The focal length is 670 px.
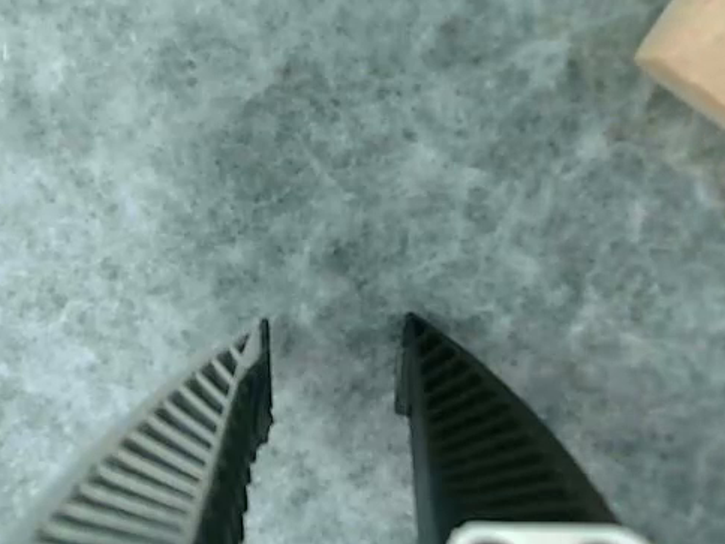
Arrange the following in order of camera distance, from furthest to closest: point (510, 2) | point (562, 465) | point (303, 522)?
point (303, 522) > point (510, 2) > point (562, 465)

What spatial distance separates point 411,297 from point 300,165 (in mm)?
30

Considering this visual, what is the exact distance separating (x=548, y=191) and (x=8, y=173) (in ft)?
0.299

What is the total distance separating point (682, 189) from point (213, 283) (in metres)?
0.082

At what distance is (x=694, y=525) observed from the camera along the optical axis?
0.448 feet

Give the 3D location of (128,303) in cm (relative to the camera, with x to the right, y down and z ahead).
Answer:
(-4.2, 0.6, 12.0)

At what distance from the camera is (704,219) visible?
11.8cm

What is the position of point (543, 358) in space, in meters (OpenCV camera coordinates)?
(0.033, 0.016, 0.124)

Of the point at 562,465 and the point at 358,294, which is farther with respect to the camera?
the point at 358,294

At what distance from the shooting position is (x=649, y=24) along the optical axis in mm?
107

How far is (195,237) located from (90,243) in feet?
0.060

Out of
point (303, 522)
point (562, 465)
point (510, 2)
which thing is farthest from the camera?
point (303, 522)

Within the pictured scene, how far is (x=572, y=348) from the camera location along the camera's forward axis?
12.4 centimetres

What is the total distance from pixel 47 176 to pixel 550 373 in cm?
9.5

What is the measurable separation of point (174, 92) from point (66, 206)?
27mm

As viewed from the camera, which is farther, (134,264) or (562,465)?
(134,264)

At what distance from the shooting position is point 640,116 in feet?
0.366

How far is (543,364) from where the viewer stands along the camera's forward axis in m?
0.125

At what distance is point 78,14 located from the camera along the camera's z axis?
0.105 meters

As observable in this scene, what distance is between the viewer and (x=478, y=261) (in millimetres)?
118

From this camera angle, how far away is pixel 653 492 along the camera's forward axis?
0.134m

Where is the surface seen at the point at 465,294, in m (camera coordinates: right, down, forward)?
(0.018, 0.004, 0.120)
